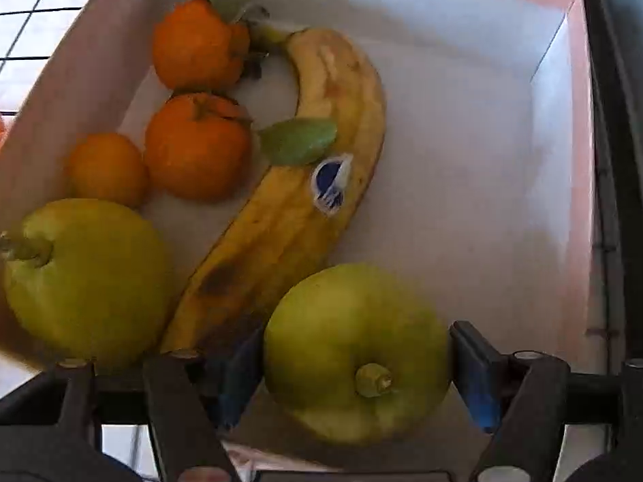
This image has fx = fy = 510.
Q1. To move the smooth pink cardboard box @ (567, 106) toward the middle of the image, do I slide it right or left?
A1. left

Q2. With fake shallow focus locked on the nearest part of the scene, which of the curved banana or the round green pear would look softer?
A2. the curved banana

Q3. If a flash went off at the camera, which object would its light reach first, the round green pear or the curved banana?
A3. the round green pear

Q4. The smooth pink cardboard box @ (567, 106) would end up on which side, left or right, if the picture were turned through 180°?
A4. left

